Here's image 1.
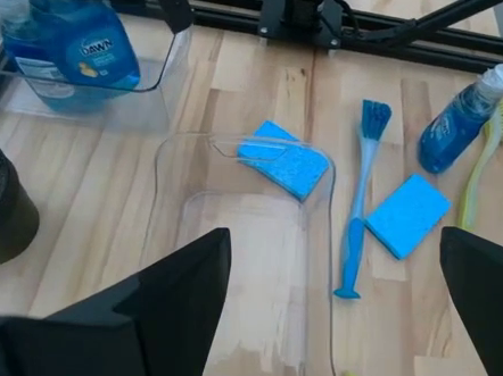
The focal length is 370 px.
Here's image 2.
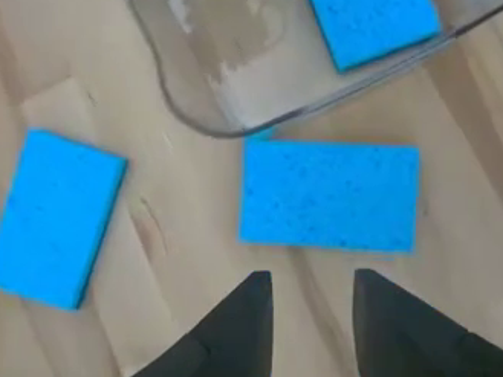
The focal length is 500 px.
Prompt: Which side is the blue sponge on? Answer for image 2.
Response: left

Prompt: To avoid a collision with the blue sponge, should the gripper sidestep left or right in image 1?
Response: left

